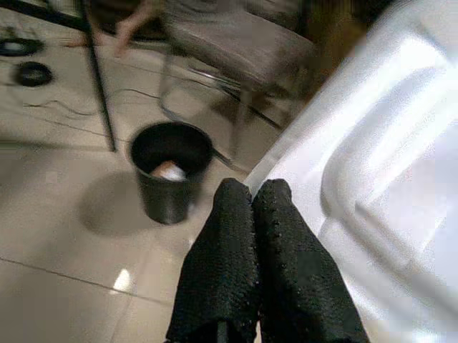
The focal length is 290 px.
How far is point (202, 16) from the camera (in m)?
1.074
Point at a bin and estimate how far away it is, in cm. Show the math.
Location: (171, 168)
Edges: (147, 215), (182, 123)
Size in the image = sqrt((182 - 147)**2 + (215 - 123)**2) = 98 px
Real size ~ 31.8 cm
Distance = focal length * real size / size in the image = 290 * 31.8 / 98 = 94.1 cm
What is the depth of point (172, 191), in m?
0.811
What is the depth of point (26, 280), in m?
0.816
